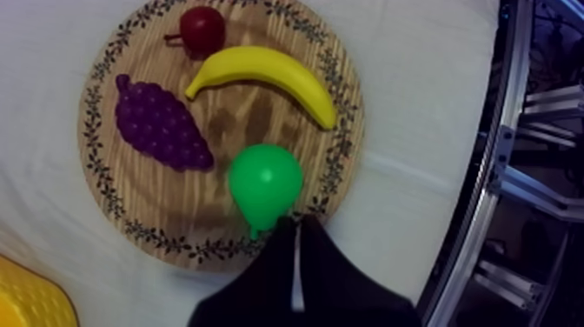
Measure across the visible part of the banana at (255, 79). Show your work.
Physical size ≈ 14.1 cm
Edge pixels: (200, 67), (330, 96)
Apparent size = sqrt((330 - 200)^2 + (96 - 67)^2) = 133 px
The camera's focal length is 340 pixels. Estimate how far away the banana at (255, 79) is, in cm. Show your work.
Distance from the camera = focal length * physical size / apparent size = 340 * 14.1 / 133 = 36.0 cm
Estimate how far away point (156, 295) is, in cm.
36.5
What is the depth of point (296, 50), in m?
0.362
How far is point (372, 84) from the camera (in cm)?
36.5
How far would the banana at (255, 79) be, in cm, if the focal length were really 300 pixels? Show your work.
Distance from the camera = focal length * physical size / apparent size = 300 * 14.1 / 133 = 31.8 cm
